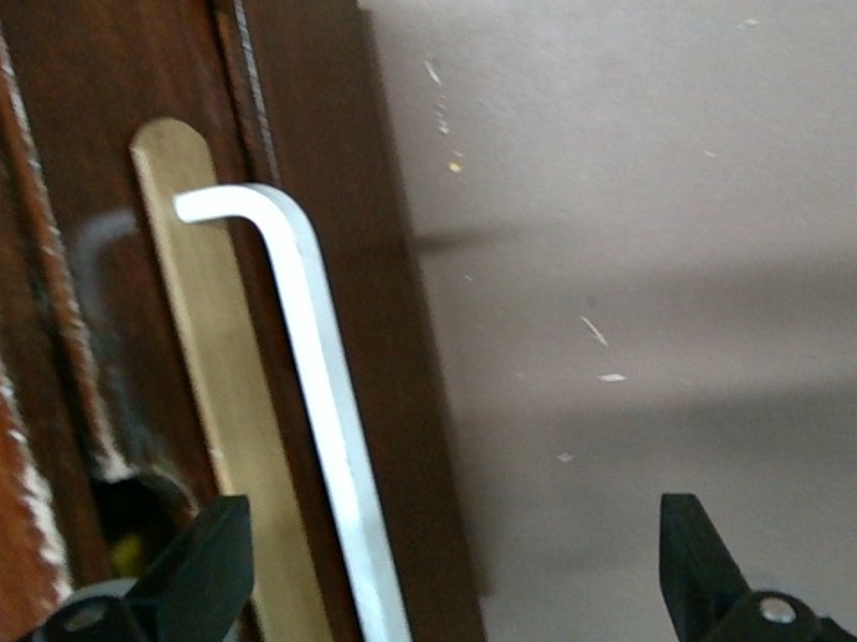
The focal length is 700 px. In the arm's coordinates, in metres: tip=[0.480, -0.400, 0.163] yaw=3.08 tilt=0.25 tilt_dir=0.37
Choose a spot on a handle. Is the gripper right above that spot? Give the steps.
Handle: at (275, 214)
Where the gripper would land: (558, 312)
Error right in the image ≈ -0.050 m
Error up in the image ≈ 0.068 m
Image right, in the arm's axes = (cos(yaw), sin(yaw)) = (cos(3.08), sin(3.08)) = (-0.998, 0.062)
Image up, in the arm's axes = (-sin(yaw), cos(yaw)) = (-0.062, -0.998)
Move = error right × image right + error up × image up = -0.050 × (-0.998, 0.062) + 0.068 × (-0.062, -0.998) = (0.046, -0.071) m
Goal = tip + move = (0.480, -0.400) + (0.046, -0.071) = (0.526, -0.471) m
Length of the move = √(0.046² + (-0.071)²) = 0.085 m
Lined up (within 0.02 m)? 0.085 ≥ 0.02, so no
